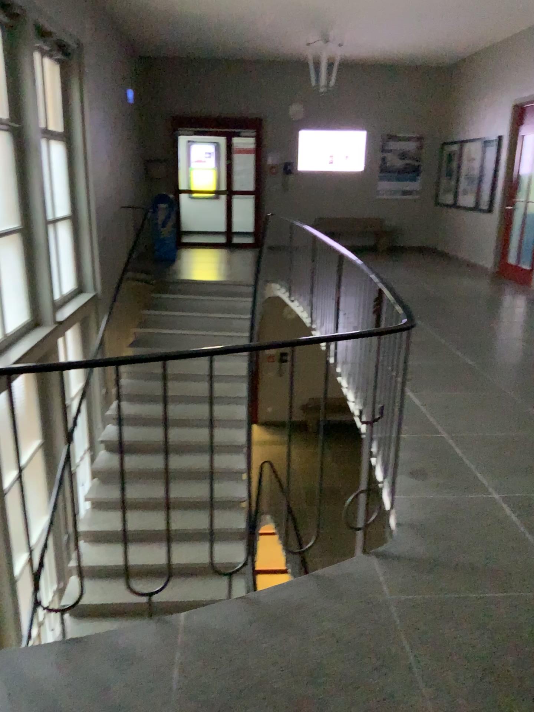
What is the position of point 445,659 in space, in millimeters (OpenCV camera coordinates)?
(551, 957, 1822)

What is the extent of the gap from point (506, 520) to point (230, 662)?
140 centimetres

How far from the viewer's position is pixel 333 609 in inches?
79.5

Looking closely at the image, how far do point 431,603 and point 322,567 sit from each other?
1.35 feet

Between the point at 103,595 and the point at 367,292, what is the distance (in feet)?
9.04

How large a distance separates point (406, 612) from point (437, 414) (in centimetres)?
186

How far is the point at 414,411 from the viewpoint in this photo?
3742 mm

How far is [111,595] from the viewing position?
1.94 metres

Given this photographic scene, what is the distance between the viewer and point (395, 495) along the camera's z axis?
2.75 meters

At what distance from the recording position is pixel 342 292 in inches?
167

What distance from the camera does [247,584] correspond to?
213cm

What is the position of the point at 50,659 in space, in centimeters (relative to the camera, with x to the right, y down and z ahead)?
(-65, 93, 177)

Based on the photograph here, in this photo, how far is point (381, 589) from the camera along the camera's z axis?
2.12 m

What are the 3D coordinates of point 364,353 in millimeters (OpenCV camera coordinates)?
(697, 36, 4191)

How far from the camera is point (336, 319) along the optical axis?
4316 mm

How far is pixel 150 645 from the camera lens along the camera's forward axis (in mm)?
1841
